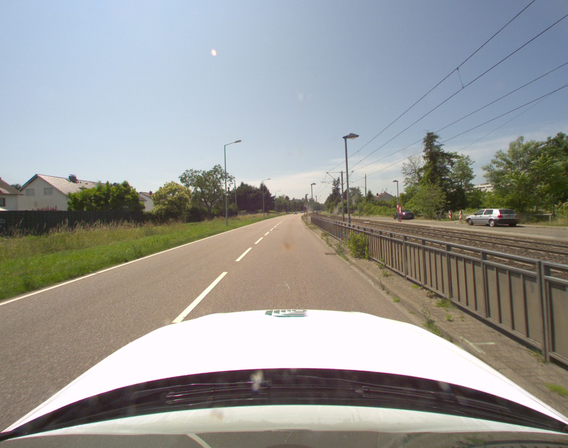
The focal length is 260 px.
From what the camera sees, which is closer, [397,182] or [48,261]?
[48,261]

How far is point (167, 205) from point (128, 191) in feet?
41.2

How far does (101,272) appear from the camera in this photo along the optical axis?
271 inches

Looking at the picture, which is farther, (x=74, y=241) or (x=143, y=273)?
(x=74, y=241)

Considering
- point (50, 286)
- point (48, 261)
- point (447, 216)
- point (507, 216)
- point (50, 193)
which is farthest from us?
point (50, 193)

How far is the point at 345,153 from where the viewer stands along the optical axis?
34.6 feet

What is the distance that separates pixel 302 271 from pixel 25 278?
258 inches

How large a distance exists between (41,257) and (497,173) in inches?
1201

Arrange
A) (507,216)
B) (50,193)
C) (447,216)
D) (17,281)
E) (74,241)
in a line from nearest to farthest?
(17,281)
(74,241)
(507,216)
(447,216)
(50,193)

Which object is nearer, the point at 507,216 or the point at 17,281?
the point at 17,281

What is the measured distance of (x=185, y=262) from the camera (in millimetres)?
8074

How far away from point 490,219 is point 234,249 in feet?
68.1

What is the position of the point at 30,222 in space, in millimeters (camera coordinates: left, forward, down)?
(17567, 17697, -106)

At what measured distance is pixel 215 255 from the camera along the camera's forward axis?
9.09 metres

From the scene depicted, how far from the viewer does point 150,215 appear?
32699 millimetres

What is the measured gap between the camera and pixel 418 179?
59976 millimetres

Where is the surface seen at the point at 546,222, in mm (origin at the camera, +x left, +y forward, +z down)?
(-19440, 19216, -143)

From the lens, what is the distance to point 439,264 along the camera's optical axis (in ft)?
13.6

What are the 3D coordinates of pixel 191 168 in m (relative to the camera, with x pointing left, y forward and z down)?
(16.27, 44.51, -9.64)

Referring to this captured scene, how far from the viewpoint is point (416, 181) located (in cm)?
5830

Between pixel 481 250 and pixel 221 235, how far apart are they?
15.0m

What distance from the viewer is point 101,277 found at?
20.6 ft

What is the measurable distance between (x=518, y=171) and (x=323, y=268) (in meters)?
23.4
